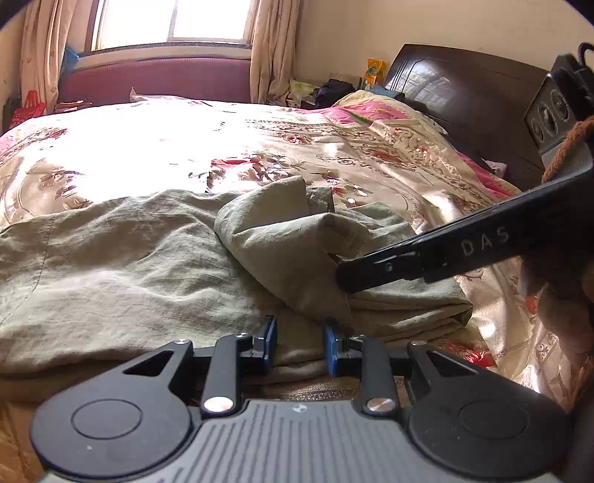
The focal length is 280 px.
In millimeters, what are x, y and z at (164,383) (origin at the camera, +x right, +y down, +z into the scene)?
(-37, 35, 64)

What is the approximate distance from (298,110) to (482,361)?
4.467ft

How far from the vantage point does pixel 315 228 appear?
15.4cm

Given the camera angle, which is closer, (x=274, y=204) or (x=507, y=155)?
(x=274, y=204)

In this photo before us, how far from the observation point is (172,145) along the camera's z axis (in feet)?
1.608

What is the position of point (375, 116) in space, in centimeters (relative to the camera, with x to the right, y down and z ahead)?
(29.6, -54.4, 94.5)

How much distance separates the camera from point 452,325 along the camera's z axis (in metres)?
0.213

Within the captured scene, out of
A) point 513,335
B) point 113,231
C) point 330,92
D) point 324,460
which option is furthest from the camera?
point 330,92

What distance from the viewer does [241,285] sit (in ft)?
0.584

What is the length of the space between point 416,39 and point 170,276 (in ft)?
6.235

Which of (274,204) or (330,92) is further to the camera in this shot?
(330,92)

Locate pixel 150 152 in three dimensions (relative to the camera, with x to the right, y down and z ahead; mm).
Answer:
(-279, -197, 441)

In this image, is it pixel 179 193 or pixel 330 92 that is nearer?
pixel 179 193

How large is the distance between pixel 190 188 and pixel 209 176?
52 millimetres

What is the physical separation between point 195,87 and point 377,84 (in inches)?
53.33

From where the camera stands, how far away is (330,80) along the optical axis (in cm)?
171.3

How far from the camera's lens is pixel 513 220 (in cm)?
7.7

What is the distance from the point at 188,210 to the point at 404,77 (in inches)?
62.83

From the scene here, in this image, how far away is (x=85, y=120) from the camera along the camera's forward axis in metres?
0.655

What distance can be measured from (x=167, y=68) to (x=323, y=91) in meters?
1.255

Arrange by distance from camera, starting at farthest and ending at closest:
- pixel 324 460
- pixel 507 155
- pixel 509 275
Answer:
1. pixel 507 155
2. pixel 509 275
3. pixel 324 460

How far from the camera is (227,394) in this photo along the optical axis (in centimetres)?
6.4

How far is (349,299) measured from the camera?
6.77 inches
